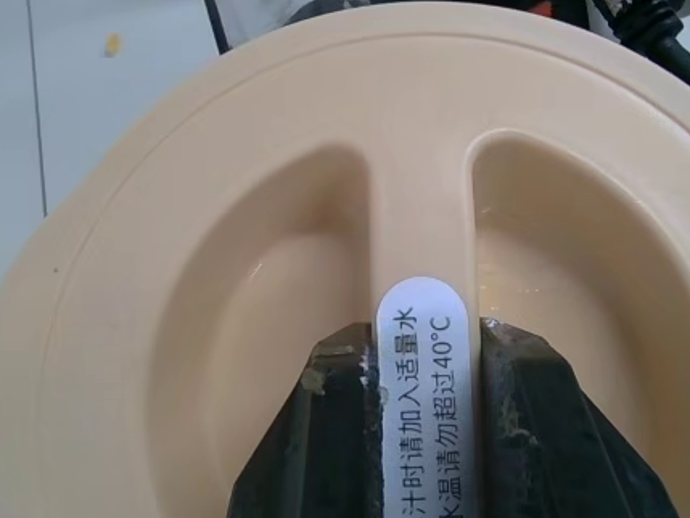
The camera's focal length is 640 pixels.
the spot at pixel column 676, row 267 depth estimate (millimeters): 98
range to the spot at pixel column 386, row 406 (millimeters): 87
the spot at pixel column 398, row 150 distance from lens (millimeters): 106
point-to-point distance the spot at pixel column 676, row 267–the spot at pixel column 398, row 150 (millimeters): 48
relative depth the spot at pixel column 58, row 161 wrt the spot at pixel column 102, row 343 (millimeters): 231
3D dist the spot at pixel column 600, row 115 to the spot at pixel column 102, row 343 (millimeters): 91
